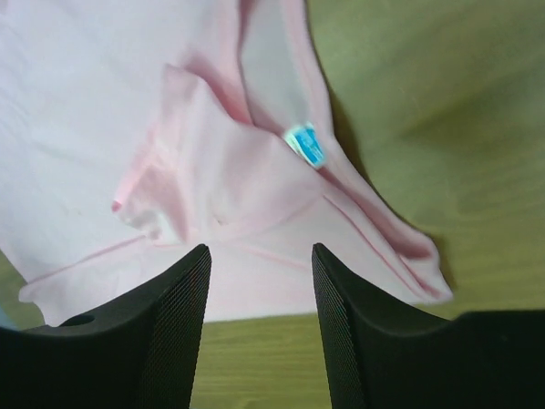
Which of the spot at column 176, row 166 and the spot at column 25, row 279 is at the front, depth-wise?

the spot at column 176, row 166

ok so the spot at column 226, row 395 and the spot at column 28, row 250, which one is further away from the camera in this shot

the spot at column 28, row 250

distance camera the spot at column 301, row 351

about 30.6cm

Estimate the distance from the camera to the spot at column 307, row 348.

about 30.1cm

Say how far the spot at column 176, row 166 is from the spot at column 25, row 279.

about 42.8cm

